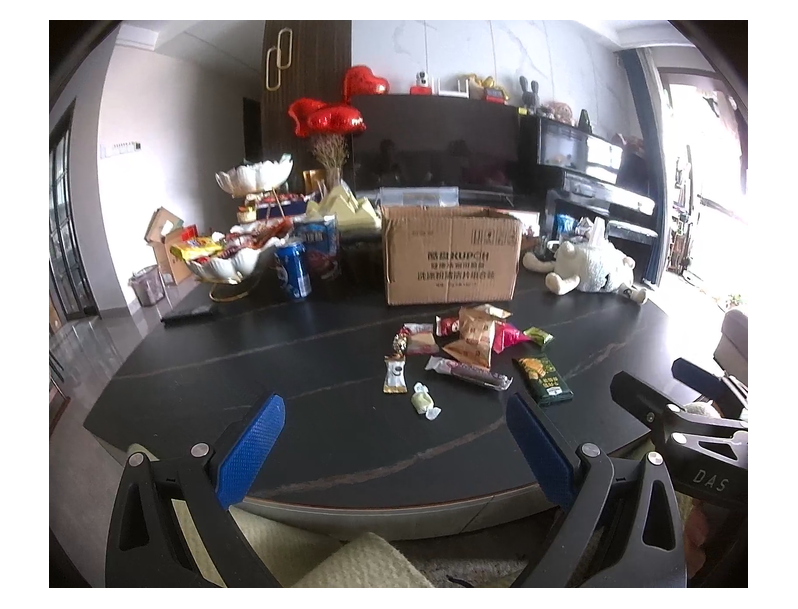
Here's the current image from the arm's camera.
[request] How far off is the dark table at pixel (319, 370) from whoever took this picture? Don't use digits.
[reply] Thirty-four centimetres.
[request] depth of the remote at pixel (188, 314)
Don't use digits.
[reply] Forty-four centimetres.
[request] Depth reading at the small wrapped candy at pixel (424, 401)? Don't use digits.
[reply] Twenty-eight centimetres.
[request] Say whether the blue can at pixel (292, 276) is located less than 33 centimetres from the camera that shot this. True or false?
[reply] False.
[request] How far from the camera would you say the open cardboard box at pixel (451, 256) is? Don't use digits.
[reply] Forty-one centimetres.
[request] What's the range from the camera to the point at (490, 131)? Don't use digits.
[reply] One hundred forty-six centimetres.
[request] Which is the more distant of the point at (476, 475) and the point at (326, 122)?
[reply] The point at (326, 122).
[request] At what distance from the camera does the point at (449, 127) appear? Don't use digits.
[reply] One hundred forty-five centimetres.
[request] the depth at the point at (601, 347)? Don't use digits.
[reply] Thirty-five centimetres.
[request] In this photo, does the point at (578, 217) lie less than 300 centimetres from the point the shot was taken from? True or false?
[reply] True.
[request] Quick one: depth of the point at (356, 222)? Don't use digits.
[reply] Sixty-two centimetres.
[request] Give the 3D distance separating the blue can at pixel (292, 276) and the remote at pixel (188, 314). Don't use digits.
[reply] Twenty-six centimetres.
